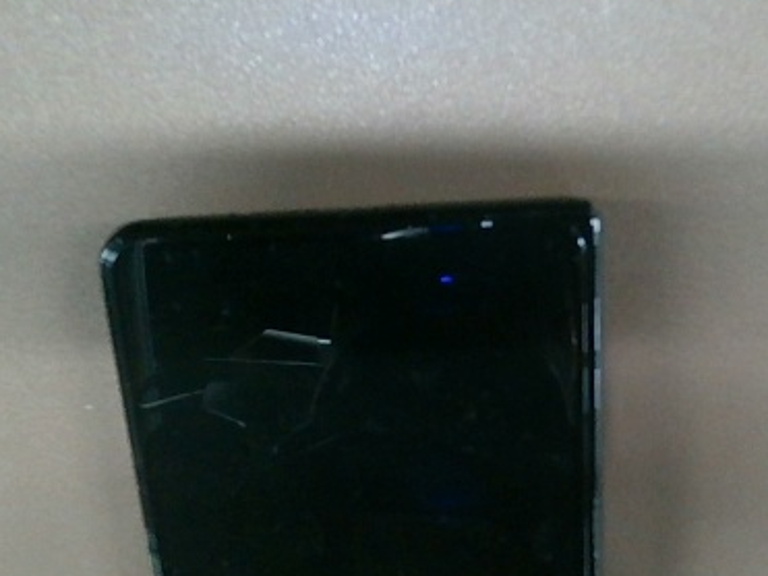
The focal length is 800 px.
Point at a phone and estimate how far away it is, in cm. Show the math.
Pixel: (363, 388)
Edge pixels: (149, 533), (596, 531)
Apparent size = √((596 − 149)² + (533 − 531)²) = 447 px
Actual size ≈ 6.9 cm
Distance from the camera = focal length × actual size ÷ apparent size = 800 × 6.9 ÷ 447 = 12.3 cm
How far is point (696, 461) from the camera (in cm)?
13.3
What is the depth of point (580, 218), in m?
0.110
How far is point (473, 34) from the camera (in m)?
0.114
